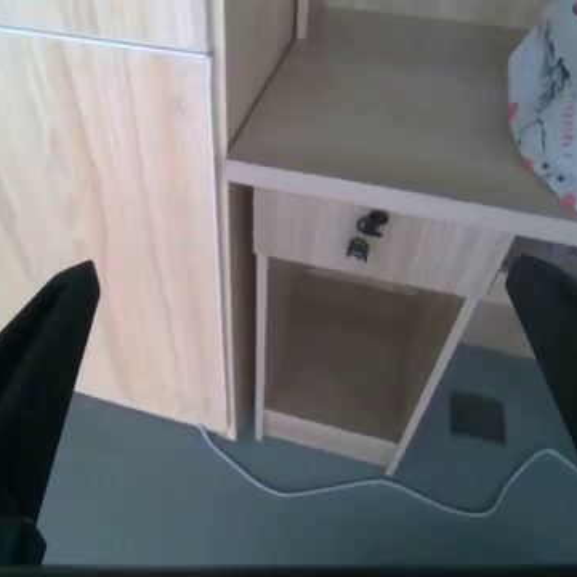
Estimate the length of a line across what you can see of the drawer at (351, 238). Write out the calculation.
True size ≈ 28.1 cm
Opposite edges: (256, 220), (498, 267)
Apparent size = √((498 − 256)² + (267 − 220)²) = 247 px
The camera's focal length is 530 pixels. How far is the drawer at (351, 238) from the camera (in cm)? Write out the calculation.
Depth = focal length × true size / apparent size = 530 × 28.1 / 247 = 60.3 cm
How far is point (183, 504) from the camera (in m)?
0.984
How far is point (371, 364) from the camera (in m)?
1.042
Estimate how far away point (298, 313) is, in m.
1.109
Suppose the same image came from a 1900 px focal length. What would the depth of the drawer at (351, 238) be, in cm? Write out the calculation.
Depth = focal length × true size / apparent size = 1900 × 28.1 / 247 = 216.2 cm
